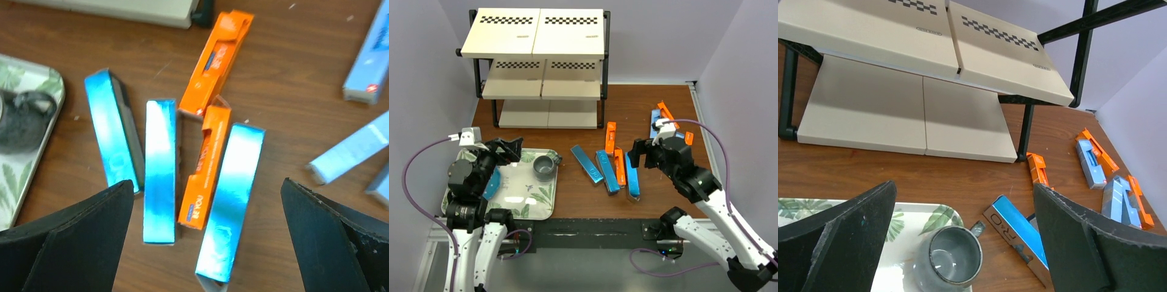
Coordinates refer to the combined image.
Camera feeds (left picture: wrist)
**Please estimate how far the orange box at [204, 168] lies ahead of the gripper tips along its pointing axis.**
Approximately 11.6cm.

